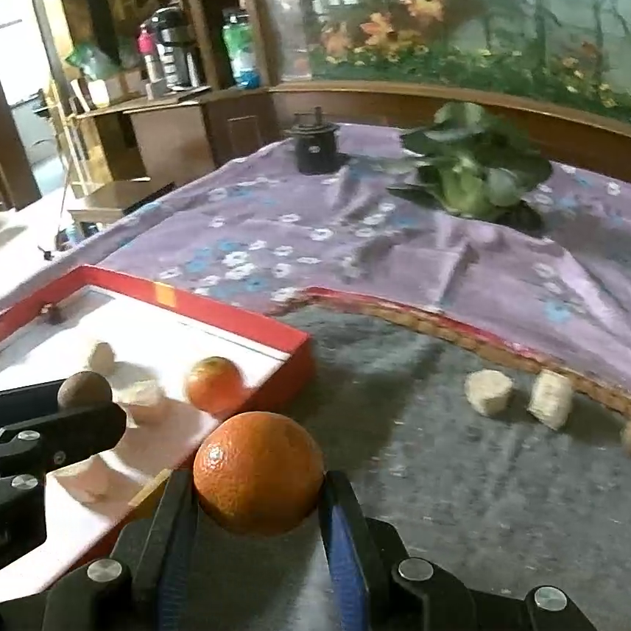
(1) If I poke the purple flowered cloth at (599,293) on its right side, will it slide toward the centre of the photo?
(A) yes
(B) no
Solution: A
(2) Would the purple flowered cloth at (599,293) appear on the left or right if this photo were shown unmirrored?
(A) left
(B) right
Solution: B
